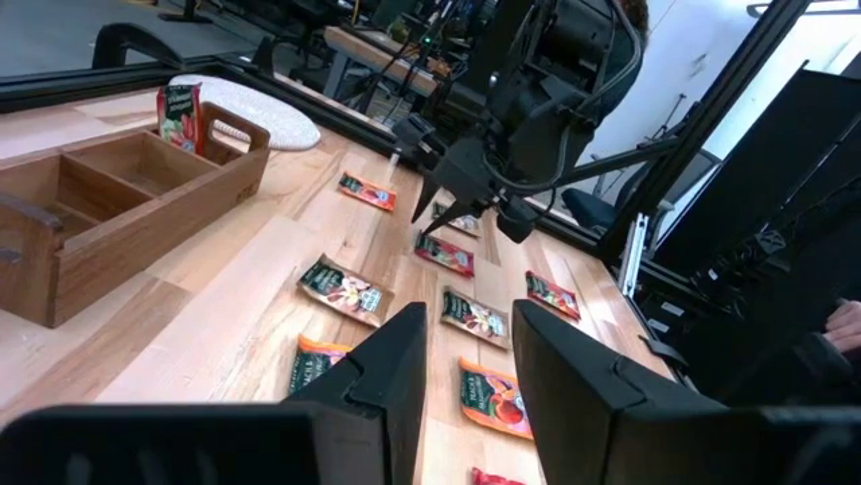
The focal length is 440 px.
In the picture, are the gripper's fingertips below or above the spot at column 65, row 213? In the picture, the gripper's fingertips are below the spot at column 65, row 213.
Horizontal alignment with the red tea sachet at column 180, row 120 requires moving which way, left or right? Easy: left.
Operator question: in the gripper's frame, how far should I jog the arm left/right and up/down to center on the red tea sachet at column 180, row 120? You'd move 23.4cm to the left and 3.1cm up.
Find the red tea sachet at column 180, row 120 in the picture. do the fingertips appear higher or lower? The fingertips are lower in the picture.
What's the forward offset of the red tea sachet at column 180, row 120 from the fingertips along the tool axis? 29.9cm along the approach axis.
